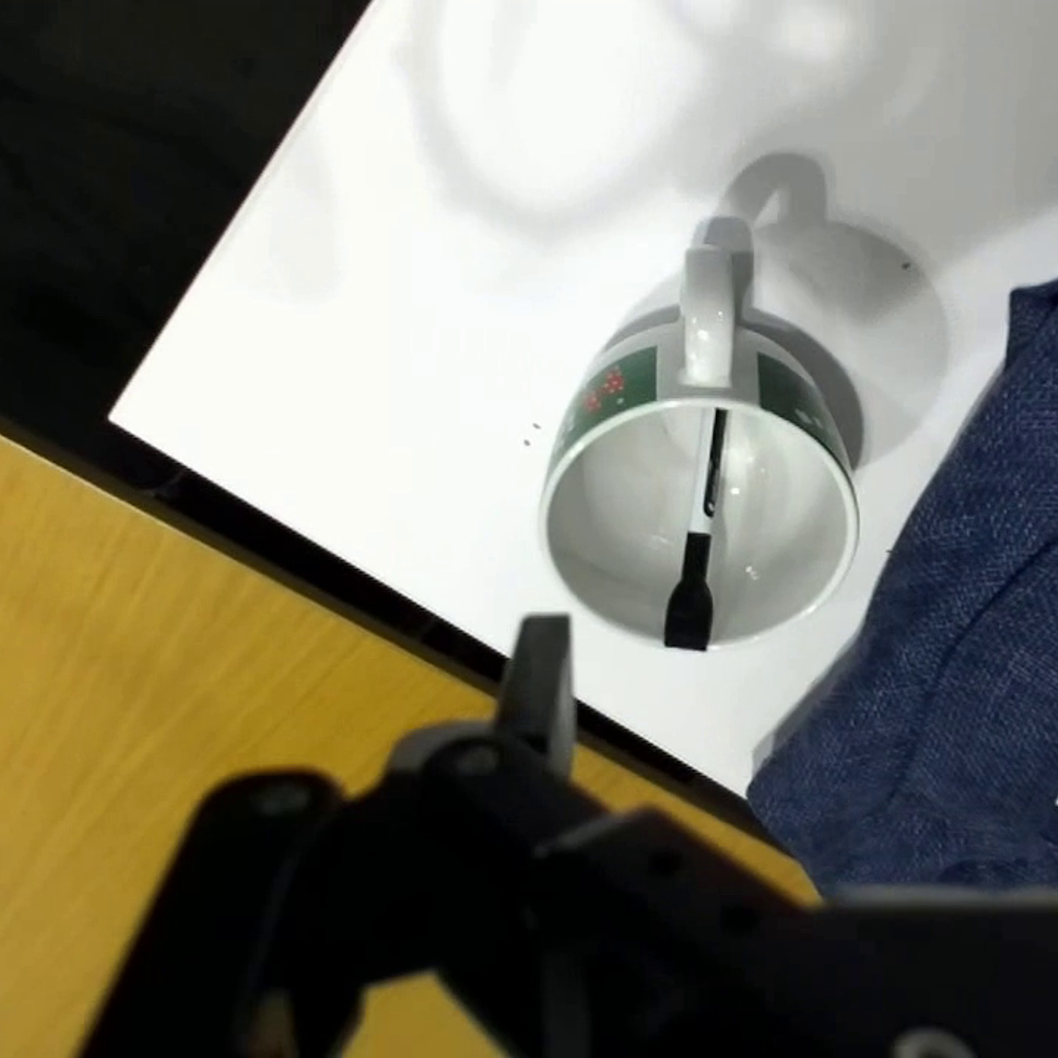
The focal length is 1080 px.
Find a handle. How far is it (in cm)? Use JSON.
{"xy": [710, 310], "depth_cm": 37.8}
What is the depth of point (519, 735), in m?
0.125
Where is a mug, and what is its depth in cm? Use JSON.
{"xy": [697, 516], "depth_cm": 46.1}
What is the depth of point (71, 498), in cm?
49.5
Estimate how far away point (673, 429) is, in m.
0.465
